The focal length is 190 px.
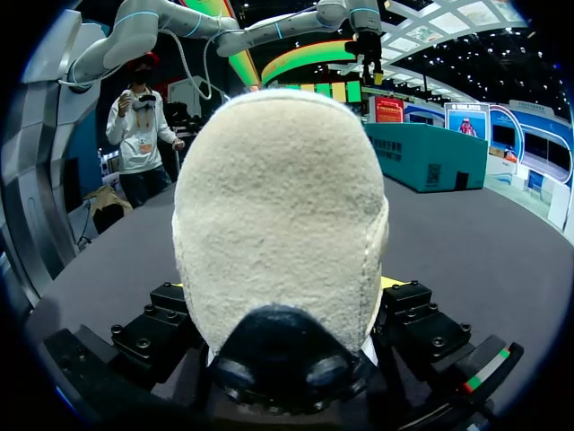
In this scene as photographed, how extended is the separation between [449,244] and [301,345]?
22.0cm

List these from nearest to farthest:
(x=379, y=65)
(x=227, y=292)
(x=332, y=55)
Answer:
1. (x=227, y=292)
2. (x=379, y=65)
3. (x=332, y=55)

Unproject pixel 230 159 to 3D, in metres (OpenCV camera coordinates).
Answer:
(-0.016, -0.012, 0.047)

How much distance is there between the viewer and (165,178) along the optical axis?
46.23 inches

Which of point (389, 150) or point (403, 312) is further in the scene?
point (389, 150)

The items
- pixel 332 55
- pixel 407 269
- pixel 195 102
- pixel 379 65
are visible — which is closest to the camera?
pixel 407 269

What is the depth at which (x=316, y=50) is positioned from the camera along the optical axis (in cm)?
416.3

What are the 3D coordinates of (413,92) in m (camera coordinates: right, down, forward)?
(4.596, -4.256, 5.084)

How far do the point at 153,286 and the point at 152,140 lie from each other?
1.301 m

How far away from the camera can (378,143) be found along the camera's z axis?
0.473 m

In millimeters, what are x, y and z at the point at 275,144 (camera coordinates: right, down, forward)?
(-4, -16, 46)

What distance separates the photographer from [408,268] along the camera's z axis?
0.471 feet

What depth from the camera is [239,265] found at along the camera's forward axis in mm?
46

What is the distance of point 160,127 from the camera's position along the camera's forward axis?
107.0 centimetres

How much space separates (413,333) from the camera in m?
0.045

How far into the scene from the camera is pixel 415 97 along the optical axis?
5.137 m

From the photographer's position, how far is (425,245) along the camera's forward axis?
171 mm

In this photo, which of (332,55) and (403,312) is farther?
(332,55)

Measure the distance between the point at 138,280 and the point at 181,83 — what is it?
18.275 feet

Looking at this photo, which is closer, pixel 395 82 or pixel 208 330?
pixel 208 330

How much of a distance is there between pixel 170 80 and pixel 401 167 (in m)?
5.760

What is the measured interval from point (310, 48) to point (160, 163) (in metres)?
5.499

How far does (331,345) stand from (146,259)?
8.75 inches
